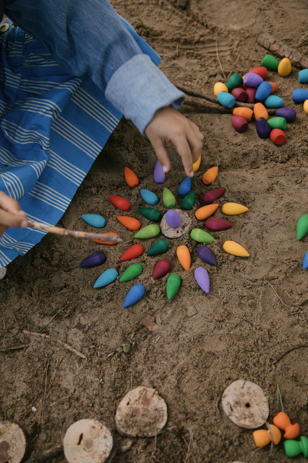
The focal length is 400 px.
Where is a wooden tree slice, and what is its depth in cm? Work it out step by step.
Position in the image: (141, 413)
Edge pixels: (118, 432), (161, 397)
Apparent span = sqrt((161 - 118)^2 + (432 - 397)^2) = 55 px
Physical span ≈ 6.9 cm
Depth = focal length * physical span / apparent span = 400 * 6.9 / 55 = 50.2 cm
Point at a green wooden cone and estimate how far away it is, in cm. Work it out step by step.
Position in the image: (172, 285)
Edge pixels: (169, 299), (176, 273)
Apparent span = sqrt((176 - 169)^2 + (299 - 273)^2) = 27 px
Physical span ≈ 4.1 cm
Depth = focal length * physical span / apparent span = 400 * 4.1 / 27 = 60.7 cm
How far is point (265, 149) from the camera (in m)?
0.74
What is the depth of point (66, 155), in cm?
65.0
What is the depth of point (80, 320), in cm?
59.7
